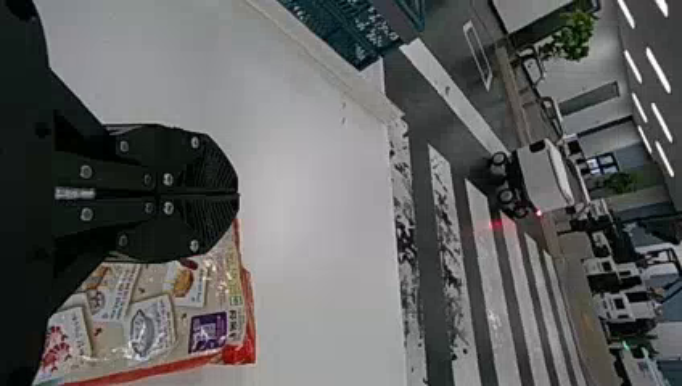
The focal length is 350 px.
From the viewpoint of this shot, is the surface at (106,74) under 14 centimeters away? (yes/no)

no

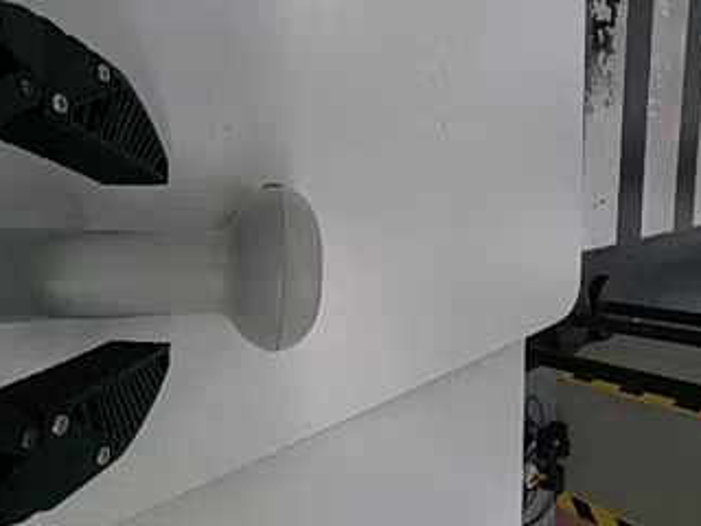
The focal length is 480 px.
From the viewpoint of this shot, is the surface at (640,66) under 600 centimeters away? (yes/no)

yes

